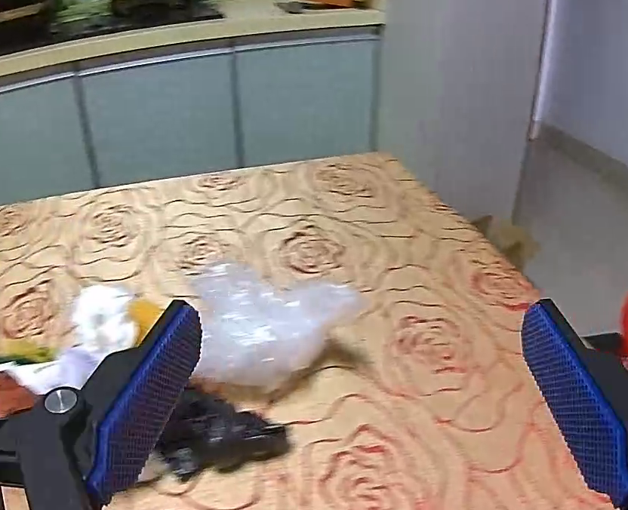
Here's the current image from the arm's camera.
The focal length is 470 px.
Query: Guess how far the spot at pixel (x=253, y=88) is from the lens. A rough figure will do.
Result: Close to 1.03 meters.
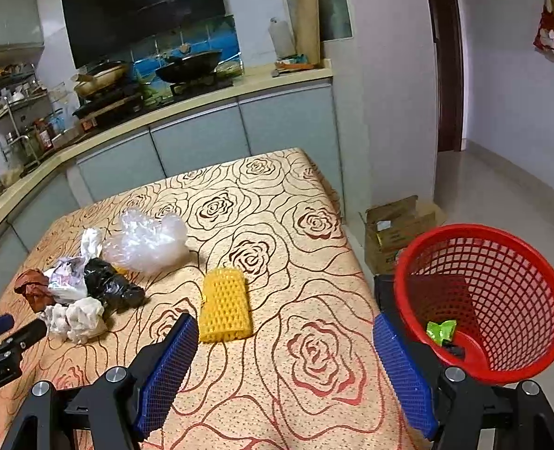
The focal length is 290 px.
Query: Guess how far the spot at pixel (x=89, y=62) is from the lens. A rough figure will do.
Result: Close to 1.10 meters.
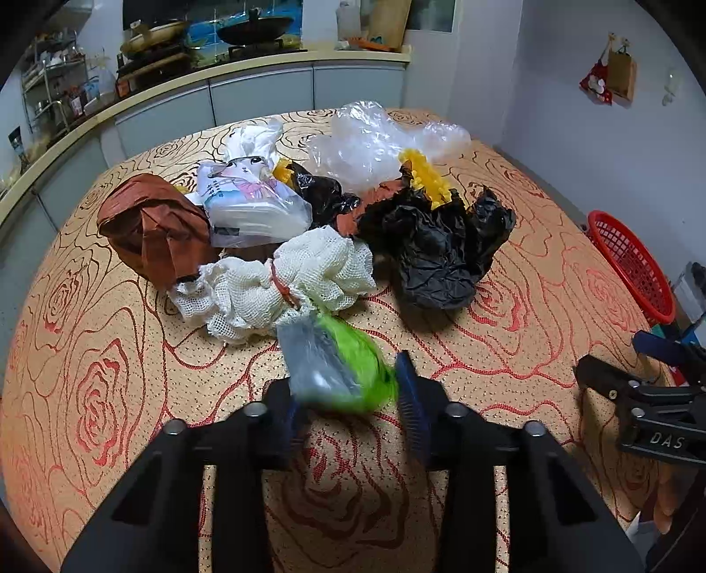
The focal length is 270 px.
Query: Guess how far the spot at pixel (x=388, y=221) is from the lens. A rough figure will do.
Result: Close to 0.12 meters.
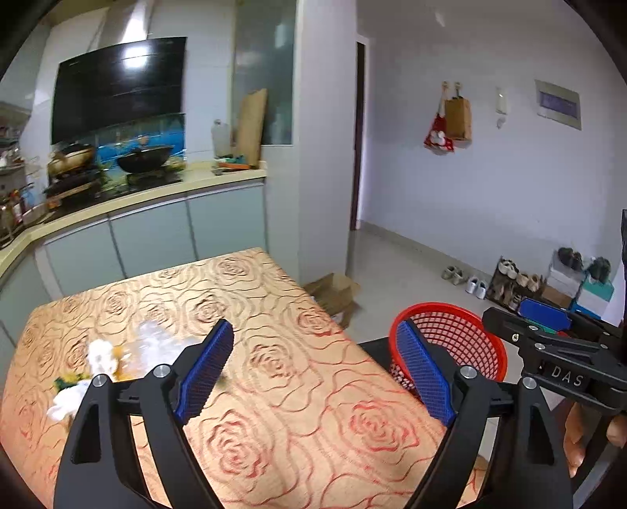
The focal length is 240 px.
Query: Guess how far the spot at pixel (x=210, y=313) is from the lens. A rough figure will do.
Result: Close to 0.35 meters.
